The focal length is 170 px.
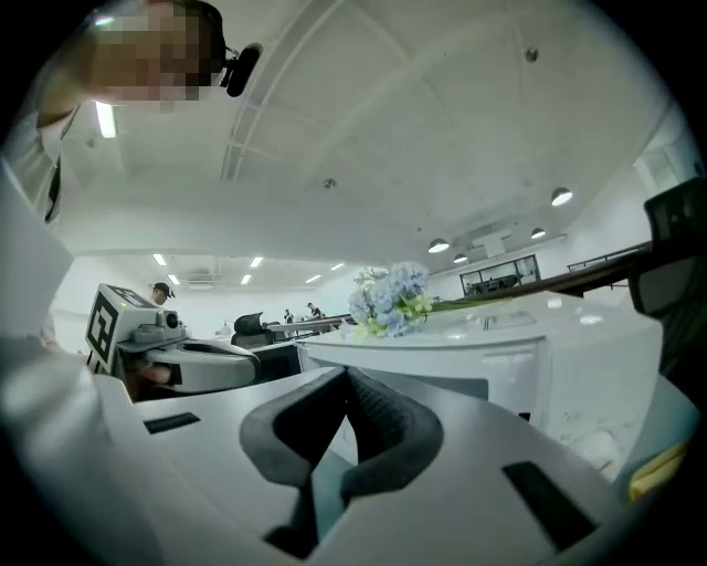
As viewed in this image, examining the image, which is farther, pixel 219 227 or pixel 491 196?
pixel 491 196

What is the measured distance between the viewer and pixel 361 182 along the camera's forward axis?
9.909ft

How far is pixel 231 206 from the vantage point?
2211 mm

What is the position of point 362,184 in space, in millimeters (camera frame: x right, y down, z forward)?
(188, -1972, 3050)

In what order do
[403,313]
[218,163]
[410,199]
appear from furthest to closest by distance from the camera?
[410,199] > [218,163] > [403,313]

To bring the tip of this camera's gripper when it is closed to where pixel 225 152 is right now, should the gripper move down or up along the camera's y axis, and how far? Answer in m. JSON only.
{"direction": "up", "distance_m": 1.898}

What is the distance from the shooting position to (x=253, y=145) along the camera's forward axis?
1809 millimetres

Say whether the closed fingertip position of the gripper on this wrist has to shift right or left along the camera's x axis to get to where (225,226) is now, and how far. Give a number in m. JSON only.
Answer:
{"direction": "left", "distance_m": 2.032}

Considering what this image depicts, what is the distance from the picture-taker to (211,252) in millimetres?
2095

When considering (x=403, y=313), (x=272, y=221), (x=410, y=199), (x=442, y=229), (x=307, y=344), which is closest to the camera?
(x=403, y=313)

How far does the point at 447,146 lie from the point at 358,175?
1.82 meters

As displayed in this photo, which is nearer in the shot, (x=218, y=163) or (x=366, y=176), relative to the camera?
(x=218, y=163)

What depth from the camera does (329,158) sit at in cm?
243.4

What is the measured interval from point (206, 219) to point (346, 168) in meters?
2.50

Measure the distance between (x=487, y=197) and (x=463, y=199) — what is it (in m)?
0.81

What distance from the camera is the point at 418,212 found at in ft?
13.30

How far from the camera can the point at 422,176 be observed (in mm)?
3018

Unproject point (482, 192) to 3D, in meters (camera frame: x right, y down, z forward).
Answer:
(3.401, -2.371, 3.446)

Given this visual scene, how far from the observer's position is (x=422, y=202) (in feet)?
12.27

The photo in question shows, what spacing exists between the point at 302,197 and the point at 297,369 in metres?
3.26

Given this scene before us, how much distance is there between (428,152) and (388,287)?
11.871 ft

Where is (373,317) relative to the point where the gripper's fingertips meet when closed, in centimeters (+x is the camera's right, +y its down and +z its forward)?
(3.3, -0.8, 10.4)

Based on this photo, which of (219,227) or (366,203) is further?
(366,203)

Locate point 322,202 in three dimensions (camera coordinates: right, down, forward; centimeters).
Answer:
(-63.0, -159.7, 312.1)

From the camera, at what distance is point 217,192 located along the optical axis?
6.609ft

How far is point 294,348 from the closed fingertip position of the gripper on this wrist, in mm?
227

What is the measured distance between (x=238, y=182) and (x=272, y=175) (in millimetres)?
594
